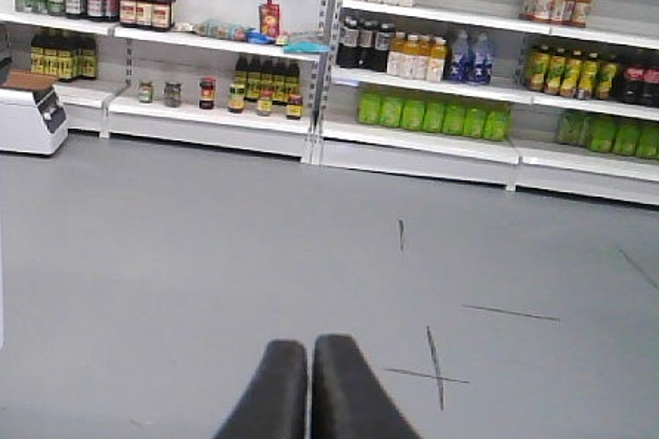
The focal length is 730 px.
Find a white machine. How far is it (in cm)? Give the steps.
Position in the image: (30, 116)
Opposite edges: (31, 74), (31, 152)
Size in the image = 152 - 74 = 78 px
Actual size ~ 32.4 cm
Distance from the camera = focal length * actual size / size in the image = 730 * 32.4 / 78 = 303.2 cm
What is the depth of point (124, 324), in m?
1.85
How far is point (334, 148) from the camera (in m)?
3.23
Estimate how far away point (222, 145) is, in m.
3.25
